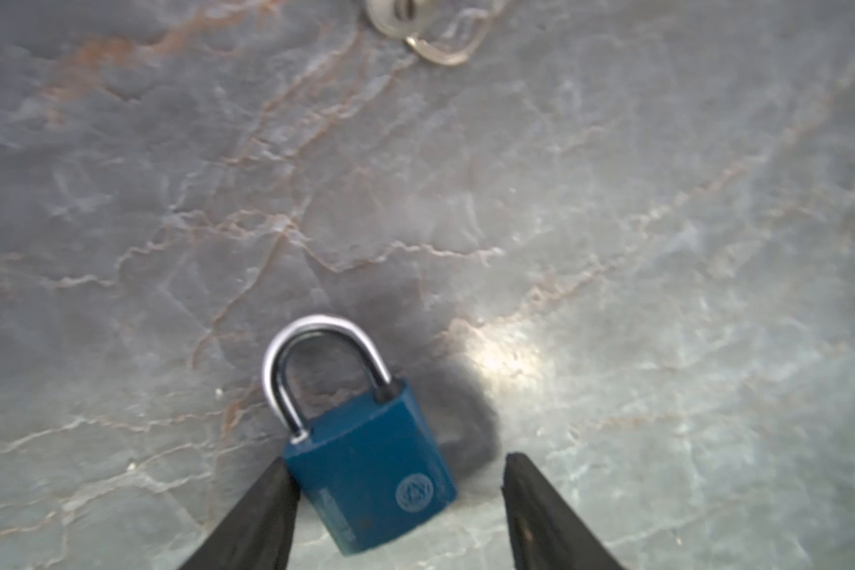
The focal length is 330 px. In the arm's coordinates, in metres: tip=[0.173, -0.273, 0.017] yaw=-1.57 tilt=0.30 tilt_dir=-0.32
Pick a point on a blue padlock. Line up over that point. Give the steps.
Blue padlock: pixel (372, 483)
Spot straight below the gripper: (392, 479)
Gap right in the image ≈ -0.006 m
Gap up in the image ≈ 0.007 m
Image right, in the arm's axes = (cos(yaw), sin(yaw)) = (cos(-1.57), sin(-1.57)) = (0.001, -1.000)
Image up, in the arm's axes = (-sin(yaw), cos(yaw)) = (1.000, 0.001)
Move = gap right * image right + gap up * image up = -0.006 * (0.001, -1.000) + 0.007 * (1.000, 0.001) = (0.007, 0.006) m
Target = tip + move = (0.173, -0.273) + (0.007, 0.006) = (0.180, -0.267) m
Length of the move = sqrt(0.007^2 + 0.006^2) = 0.009 m
Lined up before moving (within 0.02 m)? 0.009 < 0.02, so yes
